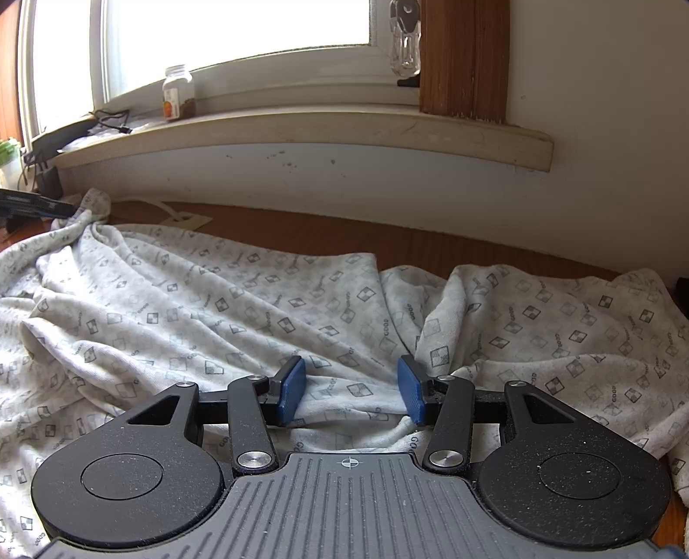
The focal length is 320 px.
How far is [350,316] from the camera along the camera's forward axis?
18.3 cm

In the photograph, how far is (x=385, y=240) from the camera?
30.4 centimetres

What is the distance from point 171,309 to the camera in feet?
0.571

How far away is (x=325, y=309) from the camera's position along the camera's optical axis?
19.0 cm

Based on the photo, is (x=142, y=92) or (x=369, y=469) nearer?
(x=369, y=469)

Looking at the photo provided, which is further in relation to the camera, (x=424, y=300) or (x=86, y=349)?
(x=424, y=300)

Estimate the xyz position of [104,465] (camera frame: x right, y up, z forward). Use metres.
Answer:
(-0.048, -0.037, 0.045)

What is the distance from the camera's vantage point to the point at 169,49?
0.425 m

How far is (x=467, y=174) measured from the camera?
27.7cm

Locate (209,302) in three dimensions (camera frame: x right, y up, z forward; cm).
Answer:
(-8.7, -1.5, 20.0)

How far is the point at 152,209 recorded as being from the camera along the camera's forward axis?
401 millimetres

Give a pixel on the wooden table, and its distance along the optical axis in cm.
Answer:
(432, 245), 29.5 cm

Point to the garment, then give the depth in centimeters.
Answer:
(205, 301), 20.1 centimeters

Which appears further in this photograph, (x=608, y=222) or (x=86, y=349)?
(x=608, y=222)

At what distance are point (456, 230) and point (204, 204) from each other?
31.1 cm

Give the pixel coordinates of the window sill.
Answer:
(301,127)

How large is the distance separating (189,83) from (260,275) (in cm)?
35.8

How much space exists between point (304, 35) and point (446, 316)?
0.429m

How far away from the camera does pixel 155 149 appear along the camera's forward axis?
334 millimetres

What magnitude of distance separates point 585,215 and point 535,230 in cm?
5.6
